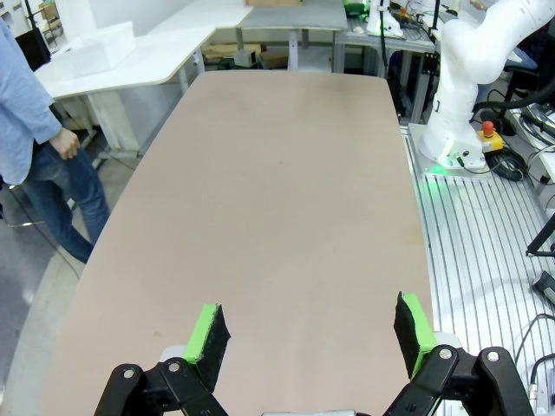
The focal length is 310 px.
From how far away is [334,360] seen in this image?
0.40 m

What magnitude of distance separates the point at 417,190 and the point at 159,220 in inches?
25.06

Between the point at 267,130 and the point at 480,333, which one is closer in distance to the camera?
the point at 480,333

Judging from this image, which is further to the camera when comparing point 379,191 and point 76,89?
point 76,89

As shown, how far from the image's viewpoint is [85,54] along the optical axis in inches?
41.74

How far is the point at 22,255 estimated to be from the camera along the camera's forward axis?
1599mm

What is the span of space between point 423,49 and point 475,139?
1215 mm

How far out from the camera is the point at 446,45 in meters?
0.63

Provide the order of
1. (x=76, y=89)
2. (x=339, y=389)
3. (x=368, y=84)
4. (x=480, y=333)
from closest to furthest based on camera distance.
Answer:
(x=339, y=389) → (x=480, y=333) → (x=368, y=84) → (x=76, y=89)

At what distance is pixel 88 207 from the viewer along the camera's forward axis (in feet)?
3.61

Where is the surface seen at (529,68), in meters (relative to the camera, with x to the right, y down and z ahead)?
(1.833, -1.065, 1.576)

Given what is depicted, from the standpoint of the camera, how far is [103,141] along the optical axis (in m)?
2.31

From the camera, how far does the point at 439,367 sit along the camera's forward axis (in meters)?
0.08

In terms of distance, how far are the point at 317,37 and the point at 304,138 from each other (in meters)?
1.84

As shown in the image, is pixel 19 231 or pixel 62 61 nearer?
pixel 62 61

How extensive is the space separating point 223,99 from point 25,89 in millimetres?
581

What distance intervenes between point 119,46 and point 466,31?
55.19 inches

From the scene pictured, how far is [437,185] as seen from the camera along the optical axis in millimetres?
787

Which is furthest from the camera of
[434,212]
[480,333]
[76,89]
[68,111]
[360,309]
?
[68,111]

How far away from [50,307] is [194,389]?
1871 millimetres

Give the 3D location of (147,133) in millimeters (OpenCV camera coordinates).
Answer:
(-989, -608, 2197)

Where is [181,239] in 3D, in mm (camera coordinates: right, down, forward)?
(-171, 46, 540)

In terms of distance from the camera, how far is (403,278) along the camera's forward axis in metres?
0.47
